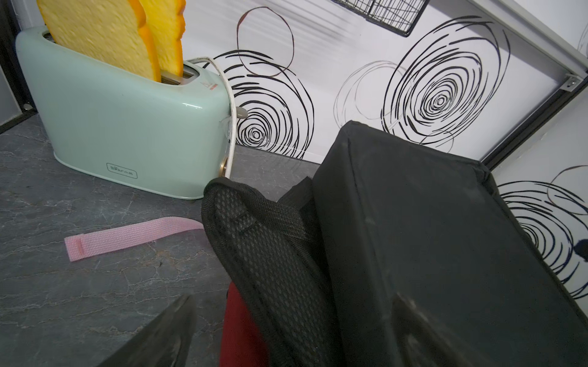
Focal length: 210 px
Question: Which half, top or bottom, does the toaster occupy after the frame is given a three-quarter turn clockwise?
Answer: bottom

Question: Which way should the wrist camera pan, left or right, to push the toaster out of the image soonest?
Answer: right

